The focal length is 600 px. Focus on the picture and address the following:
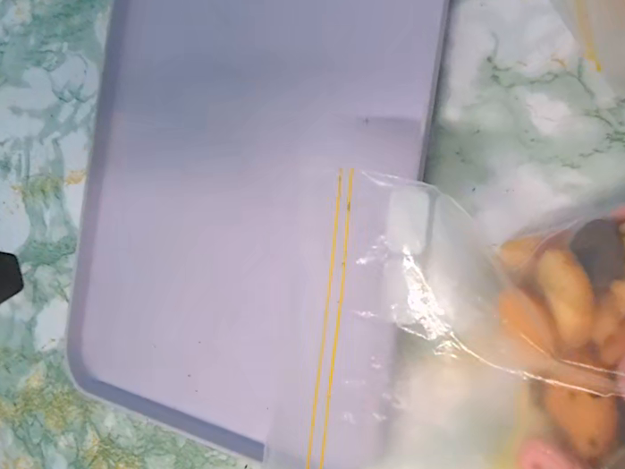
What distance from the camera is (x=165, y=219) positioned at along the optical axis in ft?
1.391

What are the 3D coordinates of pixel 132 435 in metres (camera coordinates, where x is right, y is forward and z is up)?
(-0.116, 0.426, -0.127)

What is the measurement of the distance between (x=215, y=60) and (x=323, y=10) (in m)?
0.085

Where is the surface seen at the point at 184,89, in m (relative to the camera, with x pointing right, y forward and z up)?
(-0.080, 0.426, 0.090)

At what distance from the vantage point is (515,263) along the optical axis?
267 mm

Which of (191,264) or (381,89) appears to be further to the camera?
(191,264)

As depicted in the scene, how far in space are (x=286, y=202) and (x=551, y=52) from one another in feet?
0.552

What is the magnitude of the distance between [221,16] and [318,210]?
5.85 inches

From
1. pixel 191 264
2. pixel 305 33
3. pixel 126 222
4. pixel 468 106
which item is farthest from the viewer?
pixel 126 222

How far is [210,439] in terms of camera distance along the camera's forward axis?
1.253 ft

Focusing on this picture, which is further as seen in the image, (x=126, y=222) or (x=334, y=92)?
(x=126, y=222)

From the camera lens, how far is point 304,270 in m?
0.353

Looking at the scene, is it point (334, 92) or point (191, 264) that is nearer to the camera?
point (334, 92)

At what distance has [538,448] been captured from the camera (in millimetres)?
250

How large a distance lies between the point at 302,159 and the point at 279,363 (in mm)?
113

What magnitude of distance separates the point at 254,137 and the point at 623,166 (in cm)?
21.9

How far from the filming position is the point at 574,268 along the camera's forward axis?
239 mm

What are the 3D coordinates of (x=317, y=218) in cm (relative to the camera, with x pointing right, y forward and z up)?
(0.7, 35.2, 0.8)

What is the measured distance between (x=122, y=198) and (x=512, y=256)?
288 mm

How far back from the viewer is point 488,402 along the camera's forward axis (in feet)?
0.918

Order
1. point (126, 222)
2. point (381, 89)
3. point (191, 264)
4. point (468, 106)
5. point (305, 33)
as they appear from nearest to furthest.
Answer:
point (468, 106)
point (381, 89)
point (305, 33)
point (191, 264)
point (126, 222)

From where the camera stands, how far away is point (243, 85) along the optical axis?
396 mm

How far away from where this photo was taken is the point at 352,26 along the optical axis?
0.352 metres
